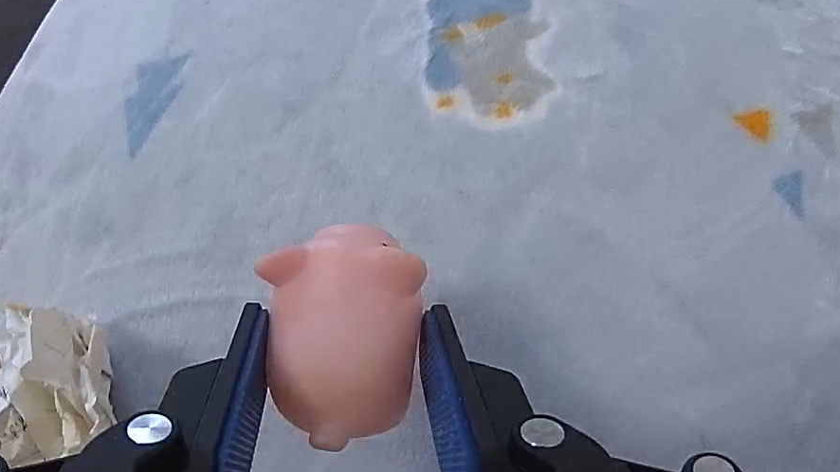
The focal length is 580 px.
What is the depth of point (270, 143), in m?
0.219
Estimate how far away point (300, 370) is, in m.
0.108
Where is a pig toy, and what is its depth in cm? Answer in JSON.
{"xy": [346, 328], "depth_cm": 10.9}
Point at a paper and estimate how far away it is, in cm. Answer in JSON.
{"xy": [33, 380], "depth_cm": 13.8}
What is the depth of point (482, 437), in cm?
7.7
